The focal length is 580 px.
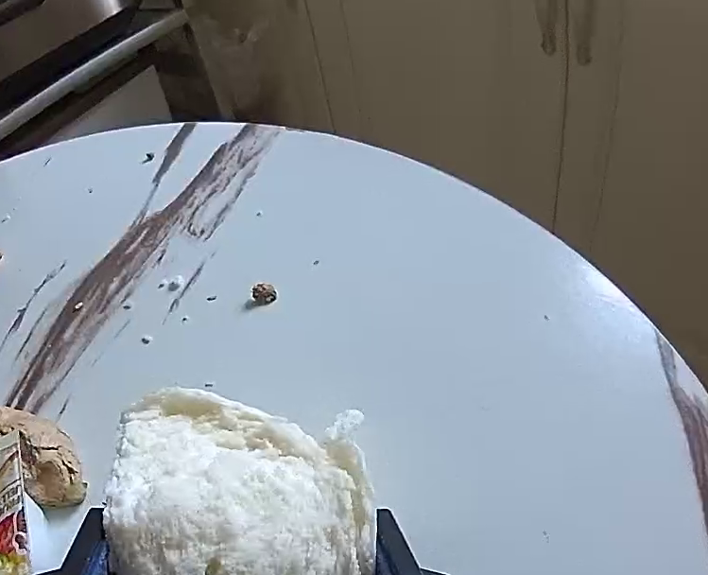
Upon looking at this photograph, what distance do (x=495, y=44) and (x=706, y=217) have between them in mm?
340

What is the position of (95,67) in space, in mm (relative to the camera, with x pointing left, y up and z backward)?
(352, 332, -743)

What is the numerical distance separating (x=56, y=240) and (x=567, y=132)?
0.67m

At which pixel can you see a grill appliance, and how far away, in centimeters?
(33, 7), 63.5 centimeters

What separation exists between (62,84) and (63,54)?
47mm

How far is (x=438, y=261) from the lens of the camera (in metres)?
0.18

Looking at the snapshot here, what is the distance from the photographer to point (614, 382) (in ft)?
0.47

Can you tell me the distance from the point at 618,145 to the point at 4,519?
750 mm

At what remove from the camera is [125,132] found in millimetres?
274

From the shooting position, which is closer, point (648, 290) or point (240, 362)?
point (240, 362)

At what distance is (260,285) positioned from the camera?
17.7 centimetres

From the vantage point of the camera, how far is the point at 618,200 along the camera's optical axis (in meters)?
0.73

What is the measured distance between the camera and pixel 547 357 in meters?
0.15

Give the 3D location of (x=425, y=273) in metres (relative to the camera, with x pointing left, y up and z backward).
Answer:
(-0.022, 0.004, -0.177)

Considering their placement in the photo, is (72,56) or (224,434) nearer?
(224,434)

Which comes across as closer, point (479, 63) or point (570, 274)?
point (570, 274)

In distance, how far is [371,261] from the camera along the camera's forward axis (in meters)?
0.18

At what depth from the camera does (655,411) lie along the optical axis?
13.5 centimetres
